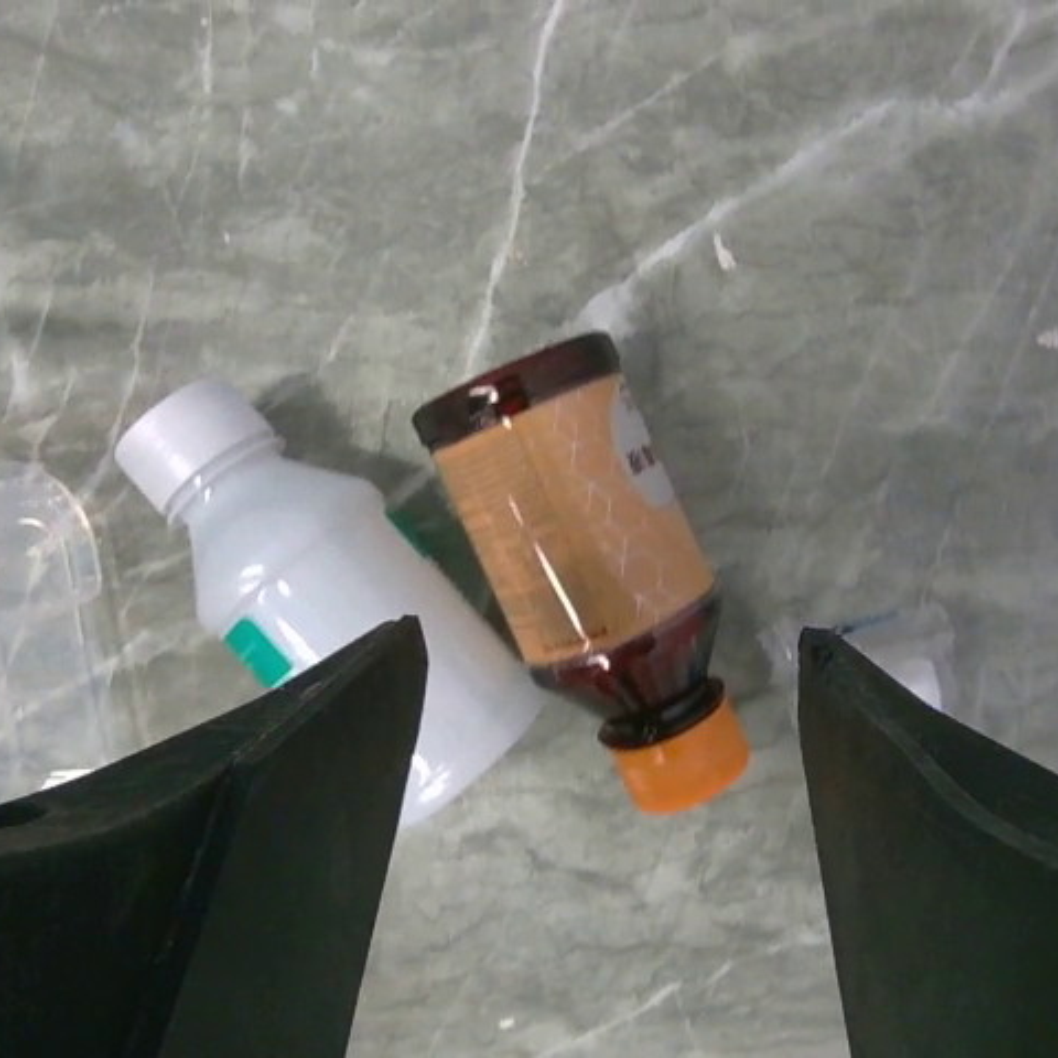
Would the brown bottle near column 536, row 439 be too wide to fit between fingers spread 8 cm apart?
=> nope
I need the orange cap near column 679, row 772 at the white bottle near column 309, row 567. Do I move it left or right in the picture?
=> left
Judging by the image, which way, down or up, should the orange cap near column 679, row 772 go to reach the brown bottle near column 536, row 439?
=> up
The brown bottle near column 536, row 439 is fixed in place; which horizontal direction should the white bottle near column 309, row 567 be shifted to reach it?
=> right
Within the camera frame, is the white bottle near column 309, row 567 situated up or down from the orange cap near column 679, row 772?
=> up
